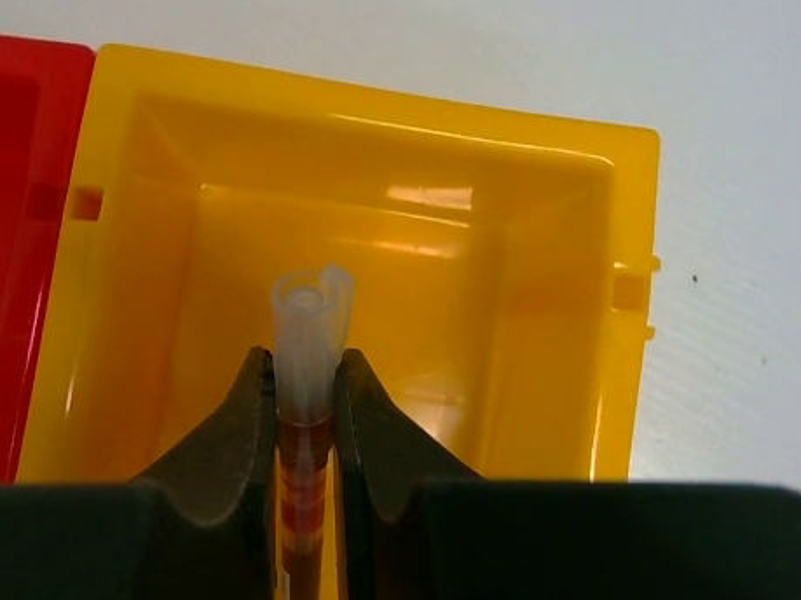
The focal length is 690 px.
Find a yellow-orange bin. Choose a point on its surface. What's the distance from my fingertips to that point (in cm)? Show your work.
Where the fingertips would meet: pixel (306, 366), depth ≈ 14.9 cm
Yellow-orange bin: pixel (491, 231), depth ≈ 20.6 cm
Ahead = object depth - fingertip depth = 20.6 - 14.9 = 5.7 cm
Right of the fingertips ≈ 5.5 cm
Down from the fingertips ≈ -3.1 cm
Distance = √(ahead² + right² + down²) = √(5.7² + 5.5² + (-3.1)²) = 8.5 cm
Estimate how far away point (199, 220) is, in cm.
21.0
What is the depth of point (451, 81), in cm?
22.3
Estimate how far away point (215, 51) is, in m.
0.225
